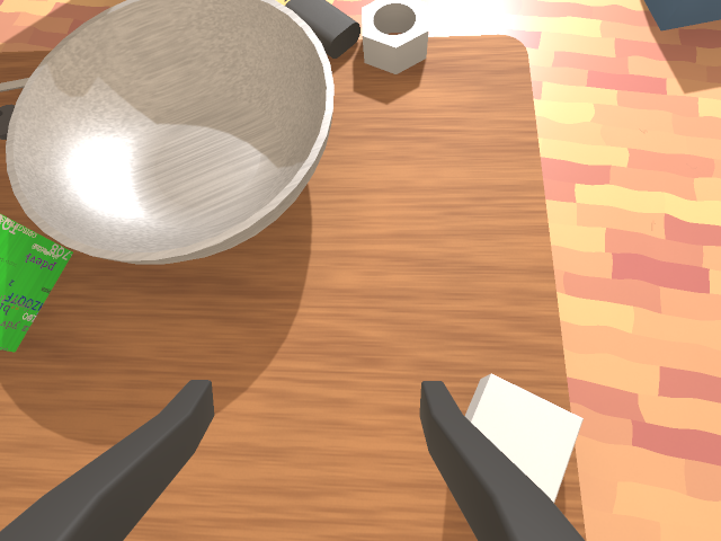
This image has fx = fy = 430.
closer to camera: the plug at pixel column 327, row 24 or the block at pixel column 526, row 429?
The block

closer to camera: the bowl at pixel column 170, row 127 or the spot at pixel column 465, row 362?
The spot at pixel column 465, row 362

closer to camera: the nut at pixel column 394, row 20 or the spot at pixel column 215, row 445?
The spot at pixel column 215, row 445

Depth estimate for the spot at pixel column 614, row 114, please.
About 20.4 centimeters

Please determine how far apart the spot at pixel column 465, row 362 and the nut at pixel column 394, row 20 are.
About 17.6 centimeters

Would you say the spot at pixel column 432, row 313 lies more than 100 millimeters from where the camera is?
Yes

